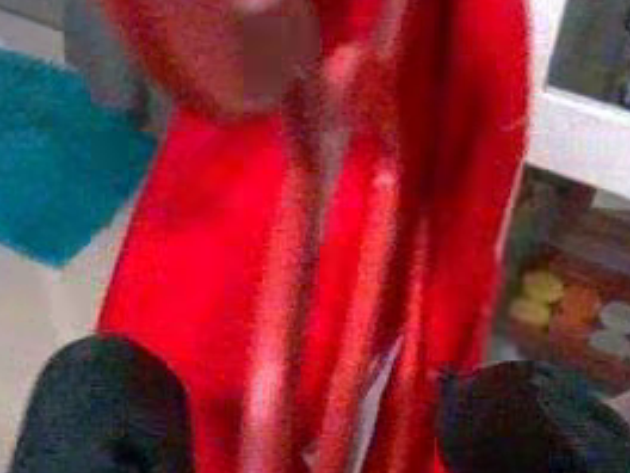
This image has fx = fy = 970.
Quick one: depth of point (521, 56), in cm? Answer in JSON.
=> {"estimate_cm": 15.2}
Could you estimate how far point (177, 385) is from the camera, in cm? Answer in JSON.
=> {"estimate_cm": 9.1}
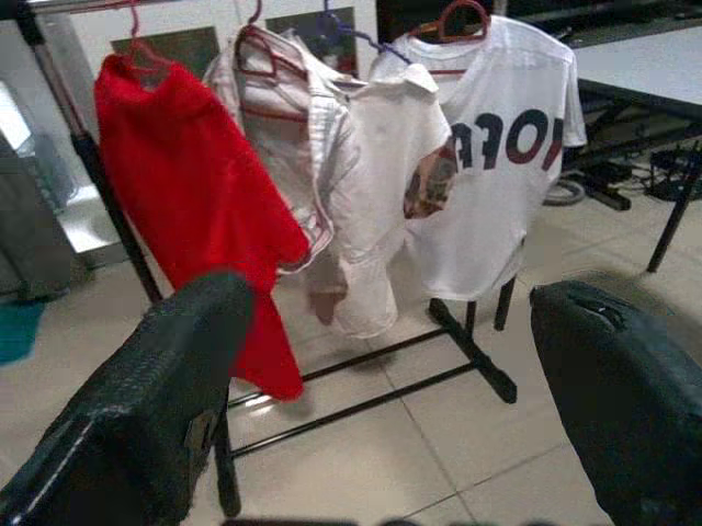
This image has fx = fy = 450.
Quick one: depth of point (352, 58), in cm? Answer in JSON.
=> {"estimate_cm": 117.4}
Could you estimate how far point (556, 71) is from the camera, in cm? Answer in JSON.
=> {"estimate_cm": 67.4}
